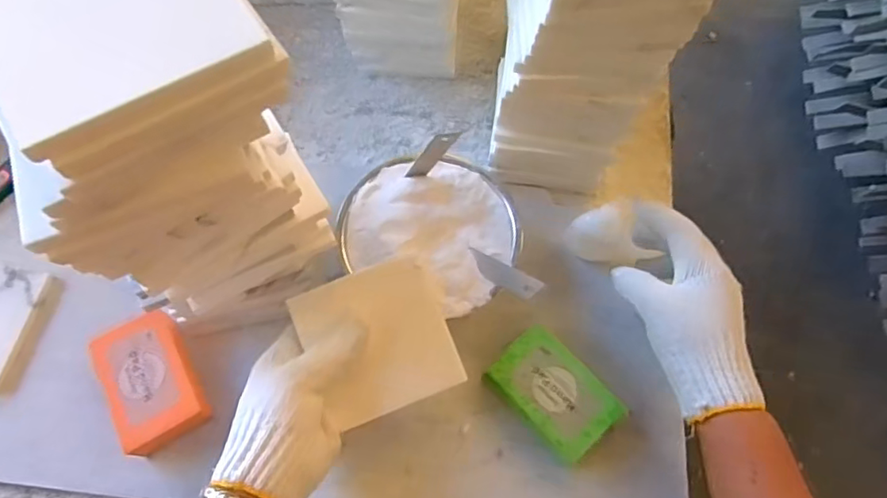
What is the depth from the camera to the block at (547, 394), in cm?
43.0
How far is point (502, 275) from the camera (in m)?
0.44
